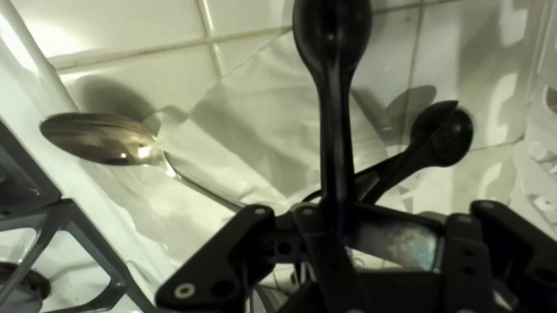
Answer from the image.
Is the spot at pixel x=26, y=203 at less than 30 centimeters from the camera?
yes
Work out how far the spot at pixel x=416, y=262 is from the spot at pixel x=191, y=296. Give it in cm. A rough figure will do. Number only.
6
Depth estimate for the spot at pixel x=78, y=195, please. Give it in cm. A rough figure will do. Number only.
23
